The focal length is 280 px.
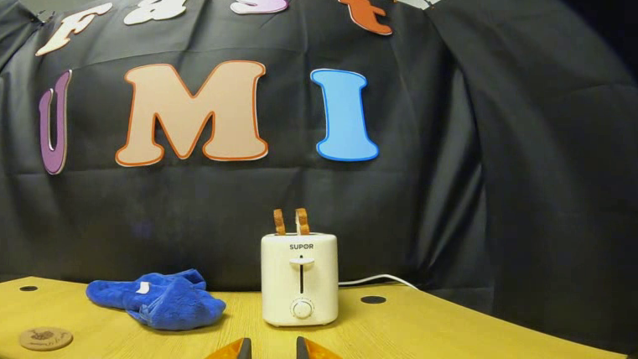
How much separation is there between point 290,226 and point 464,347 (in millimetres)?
487

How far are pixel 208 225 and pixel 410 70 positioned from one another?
2.650ft

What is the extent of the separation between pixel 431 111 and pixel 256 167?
54.9 centimetres

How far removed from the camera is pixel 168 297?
1.136 feet

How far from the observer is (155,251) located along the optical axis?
56.2 cm

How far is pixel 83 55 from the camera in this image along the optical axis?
52.0 centimetres

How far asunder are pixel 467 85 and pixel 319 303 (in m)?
0.87

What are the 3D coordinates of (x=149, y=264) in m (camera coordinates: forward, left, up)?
(0.556, 0.434, -0.236)

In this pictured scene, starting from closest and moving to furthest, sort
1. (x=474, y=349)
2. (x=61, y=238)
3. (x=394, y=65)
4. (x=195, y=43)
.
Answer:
1. (x=474, y=349)
2. (x=61, y=238)
3. (x=195, y=43)
4. (x=394, y=65)

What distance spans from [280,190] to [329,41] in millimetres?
567

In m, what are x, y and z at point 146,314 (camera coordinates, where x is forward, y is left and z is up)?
(0.306, 0.269, -0.235)

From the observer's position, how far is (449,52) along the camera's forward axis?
814 mm

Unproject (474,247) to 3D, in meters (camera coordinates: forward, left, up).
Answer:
(0.680, -0.467, -0.197)

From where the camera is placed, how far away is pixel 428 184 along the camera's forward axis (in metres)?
0.73

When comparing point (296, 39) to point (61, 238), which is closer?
point (61, 238)

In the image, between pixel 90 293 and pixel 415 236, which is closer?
pixel 90 293

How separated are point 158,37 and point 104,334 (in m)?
0.90

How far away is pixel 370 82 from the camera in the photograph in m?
0.76

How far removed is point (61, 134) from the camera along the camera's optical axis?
461 mm

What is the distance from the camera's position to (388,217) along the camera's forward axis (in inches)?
27.27

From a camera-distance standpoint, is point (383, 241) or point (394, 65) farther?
point (394, 65)

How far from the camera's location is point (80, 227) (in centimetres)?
48.7

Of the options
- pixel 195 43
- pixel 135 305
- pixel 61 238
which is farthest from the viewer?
pixel 195 43
